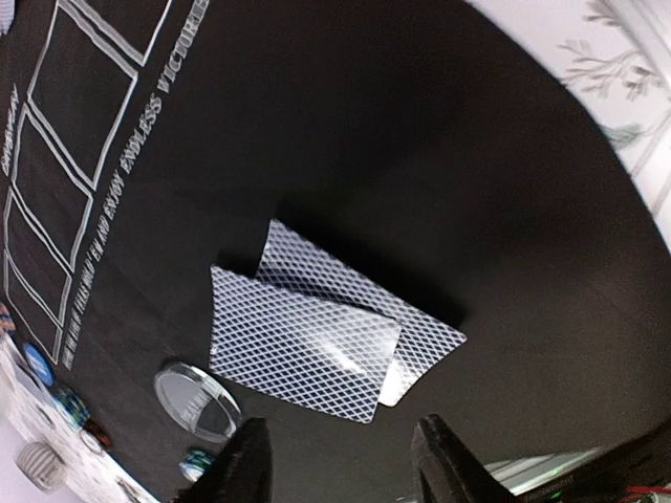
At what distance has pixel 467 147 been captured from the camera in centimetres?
10.6

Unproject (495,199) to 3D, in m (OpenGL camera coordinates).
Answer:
(0.052, 0.017, -0.109)

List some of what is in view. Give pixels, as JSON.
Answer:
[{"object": "clear disc", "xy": [194, 400]}]

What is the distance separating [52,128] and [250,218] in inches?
5.86

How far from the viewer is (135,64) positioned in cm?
12.7

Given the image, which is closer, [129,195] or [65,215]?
[129,195]

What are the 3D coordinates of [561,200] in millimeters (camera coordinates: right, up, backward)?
(75, 16, -103)

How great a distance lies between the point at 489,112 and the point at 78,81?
0.195 meters

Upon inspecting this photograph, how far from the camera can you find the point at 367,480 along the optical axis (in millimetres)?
185

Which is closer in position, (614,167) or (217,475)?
(217,475)

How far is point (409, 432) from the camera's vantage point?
0.159 metres

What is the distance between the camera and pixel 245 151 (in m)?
0.128

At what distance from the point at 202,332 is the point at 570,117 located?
185 mm

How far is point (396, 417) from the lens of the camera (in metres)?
0.157

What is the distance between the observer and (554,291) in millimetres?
115

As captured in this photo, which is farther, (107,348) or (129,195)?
(107,348)

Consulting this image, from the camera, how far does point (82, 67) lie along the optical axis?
0.136 metres

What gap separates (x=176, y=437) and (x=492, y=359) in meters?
0.234
